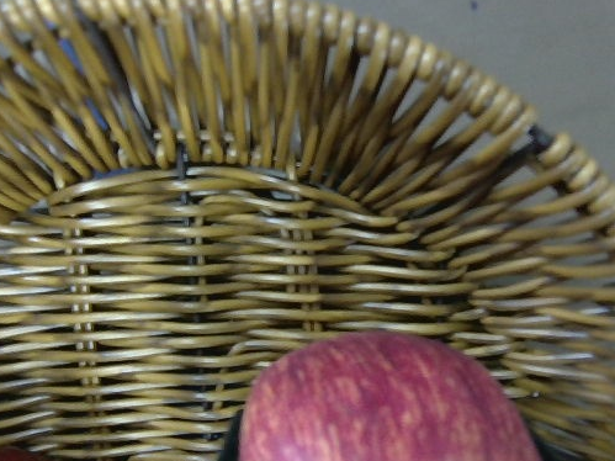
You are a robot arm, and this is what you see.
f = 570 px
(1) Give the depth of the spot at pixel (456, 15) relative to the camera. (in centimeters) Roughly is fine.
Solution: About 14 cm.
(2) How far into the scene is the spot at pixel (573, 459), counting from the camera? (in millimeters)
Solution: About 148 mm.
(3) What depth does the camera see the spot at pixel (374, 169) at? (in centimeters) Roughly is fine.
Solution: About 14 cm.
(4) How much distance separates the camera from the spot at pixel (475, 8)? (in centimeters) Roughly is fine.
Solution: About 14 cm.
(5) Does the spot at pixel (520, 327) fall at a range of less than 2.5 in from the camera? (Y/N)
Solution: N.
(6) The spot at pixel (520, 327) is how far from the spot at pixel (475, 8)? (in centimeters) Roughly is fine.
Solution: About 8 cm.
